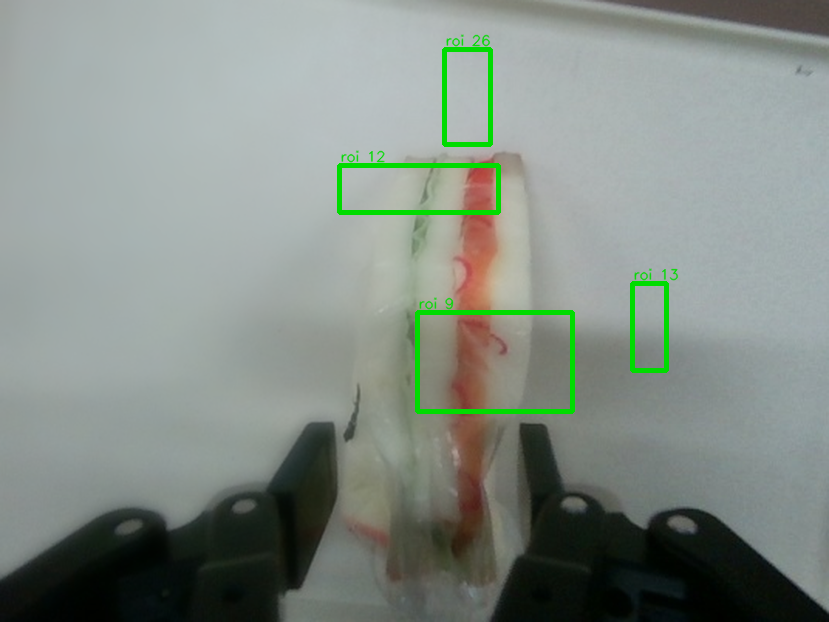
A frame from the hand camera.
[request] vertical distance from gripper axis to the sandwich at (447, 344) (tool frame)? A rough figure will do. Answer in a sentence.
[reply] Offset is 29 mm up.
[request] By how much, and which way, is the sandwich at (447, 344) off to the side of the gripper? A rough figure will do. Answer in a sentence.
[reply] I'd say 5 mm right.
